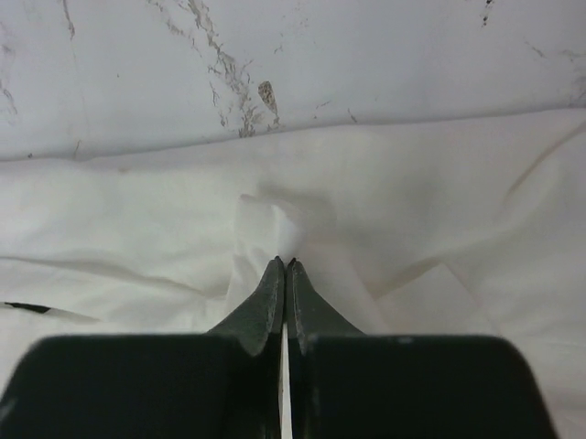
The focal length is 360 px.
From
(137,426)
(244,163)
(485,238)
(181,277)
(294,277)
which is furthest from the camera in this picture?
(181,277)

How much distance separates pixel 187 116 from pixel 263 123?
4.2cm

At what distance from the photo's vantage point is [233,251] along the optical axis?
0.176 meters

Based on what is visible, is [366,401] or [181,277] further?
[181,277]

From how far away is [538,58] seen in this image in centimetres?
13.1

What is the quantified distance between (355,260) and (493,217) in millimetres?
58

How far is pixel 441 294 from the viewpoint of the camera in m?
0.149

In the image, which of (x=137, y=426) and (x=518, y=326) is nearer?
(x=137, y=426)

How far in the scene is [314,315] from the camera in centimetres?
8.8

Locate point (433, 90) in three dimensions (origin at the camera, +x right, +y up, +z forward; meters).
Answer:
(0.058, 0.053, 0.144)

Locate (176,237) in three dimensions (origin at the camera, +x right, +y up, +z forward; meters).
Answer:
(-0.059, -0.009, 0.184)

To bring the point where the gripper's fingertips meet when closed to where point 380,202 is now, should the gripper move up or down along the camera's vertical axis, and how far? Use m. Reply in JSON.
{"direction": "up", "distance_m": 0.028}

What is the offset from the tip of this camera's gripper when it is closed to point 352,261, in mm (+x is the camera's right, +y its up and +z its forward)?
(30, 2, 12)

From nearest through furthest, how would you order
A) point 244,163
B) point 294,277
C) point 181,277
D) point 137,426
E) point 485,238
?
point 137,426, point 294,277, point 485,238, point 244,163, point 181,277

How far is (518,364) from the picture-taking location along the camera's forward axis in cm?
3.2

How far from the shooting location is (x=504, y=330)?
14.4cm

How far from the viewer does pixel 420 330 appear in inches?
5.96

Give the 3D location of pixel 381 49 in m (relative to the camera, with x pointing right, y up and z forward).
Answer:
(0.037, 0.071, 0.147)

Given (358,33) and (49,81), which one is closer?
(358,33)

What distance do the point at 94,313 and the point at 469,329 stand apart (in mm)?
205

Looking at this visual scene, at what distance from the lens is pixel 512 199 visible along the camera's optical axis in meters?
0.137

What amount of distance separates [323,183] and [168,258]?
0.307 ft

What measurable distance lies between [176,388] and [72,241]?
0.702 ft

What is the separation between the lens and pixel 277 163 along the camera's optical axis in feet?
0.522

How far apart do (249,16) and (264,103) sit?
3.9 centimetres

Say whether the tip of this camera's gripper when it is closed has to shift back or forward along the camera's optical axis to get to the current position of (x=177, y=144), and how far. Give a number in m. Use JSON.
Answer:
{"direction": "forward", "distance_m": 0.038}

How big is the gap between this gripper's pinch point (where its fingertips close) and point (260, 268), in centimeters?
2.1
